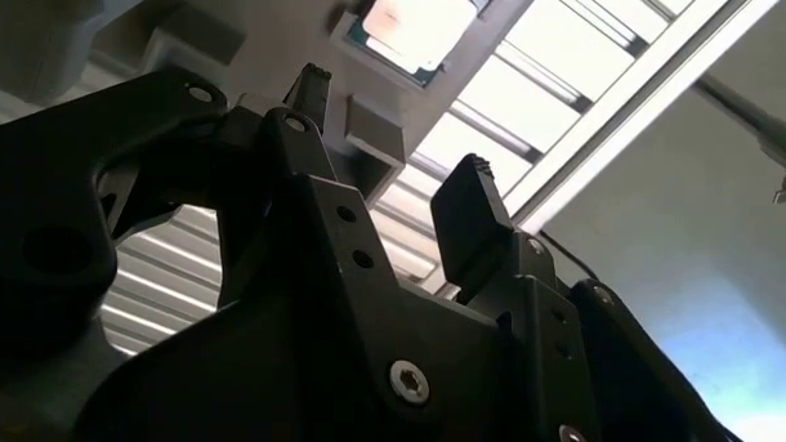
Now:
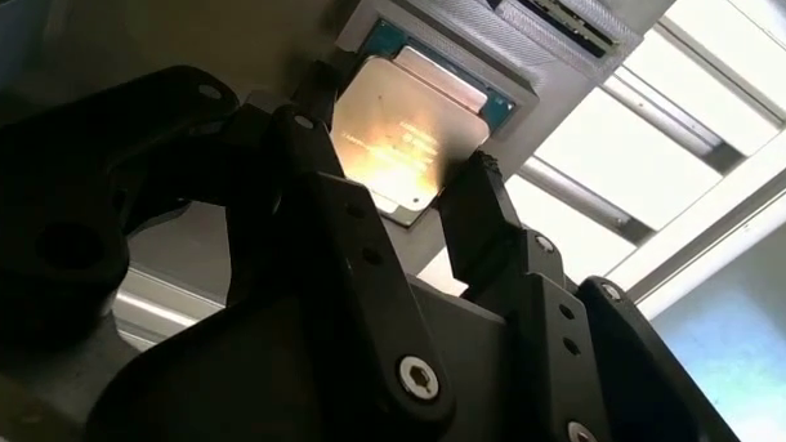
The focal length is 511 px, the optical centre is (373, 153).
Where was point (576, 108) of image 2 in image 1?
[534, 6]
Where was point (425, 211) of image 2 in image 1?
[435, 70]
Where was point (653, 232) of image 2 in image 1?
[591, 102]
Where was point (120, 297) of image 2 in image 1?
hidden
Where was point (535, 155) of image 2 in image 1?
[507, 41]
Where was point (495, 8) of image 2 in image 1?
out of view
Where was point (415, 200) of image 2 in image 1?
[429, 58]
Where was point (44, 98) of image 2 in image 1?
out of view
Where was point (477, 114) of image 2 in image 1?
out of view
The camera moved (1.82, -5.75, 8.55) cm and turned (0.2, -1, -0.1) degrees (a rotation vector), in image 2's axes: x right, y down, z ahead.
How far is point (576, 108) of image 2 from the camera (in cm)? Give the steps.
Same point in image 1: (534, 6)
Lens distortion: small
Without the rotation = (534, 6) rotated by (-0.2, 1, 0.1) degrees = (544, 7)
Disparity in y = 7 - 108 = -101 px
Pixels from centre = 7 - 153 = -146 px
Depth = (focal length × move down - pixels from centre × move ahead) / disparity = (511 × (-5.75) - (-146) × 8.55) / (-101) = (-2938.25 - (-1248.3)) / (-101) = -1689.95 / (-101) = 16.7 cm
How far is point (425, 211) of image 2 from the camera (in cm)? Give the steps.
Same point in image 1: (435, 70)
Lens distortion: small
Without the rotation = (435, 70) rotated by (-0.2, 1, 0.1) degrees = (444, 72)
Disparity in y = 72 - 211 = -139 px
Pixels from centre = 72 - 153 = -81 px
Depth = (focal length × move down - pixels from centre × move ahead) / disparity = (511 × (-5.75) - (-81) × 8.55) / (-139) = (-2938.25 - (-692.55)) / (-139) = -2245.7 / (-139) = 16.2 cm
